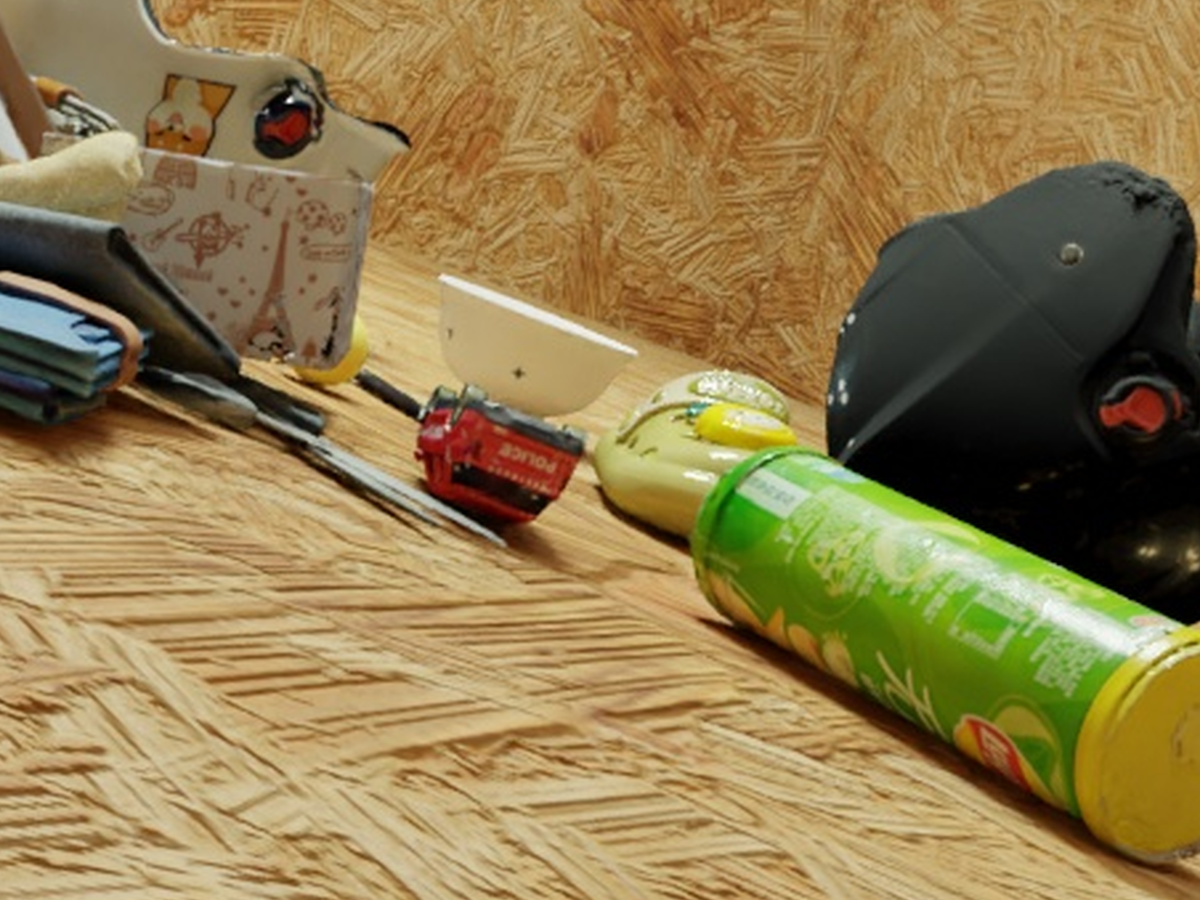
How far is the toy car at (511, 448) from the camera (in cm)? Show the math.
Opposite edges: (418, 419), (571, 479)
Real size across the view ≈ 6.2 cm
Size in the image = sqrt((571 - 418)^2 + (479 - 419)^2) = 164 px
Focal length ≈ 2440 px
Distance = focal length * real size / size in the image = 2440 * 6.2 / 164 = 92.2 cm
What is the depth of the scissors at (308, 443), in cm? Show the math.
Opposite edges: (146, 363), (503, 542)
Real size across the view ≈ 14.7 cm
Size in the image = sqrt((503 - 146)^2 + (542 - 363)^2) = 399 px
Distance = focal length * real size / size in the image = 2440 * 14.7 / 399 = 89.9 cm
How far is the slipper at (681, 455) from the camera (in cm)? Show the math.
Opposite edges: (618, 512), (768, 383)
Real size across the view ≈ 9.4 cm
Size in the image = sqrt((768 - 618)^2 + (512 - 383)^2) = 198 px
Distance = focal length * real size / size in the image = 2440 * 9.4 / 198 = 115.8 cm
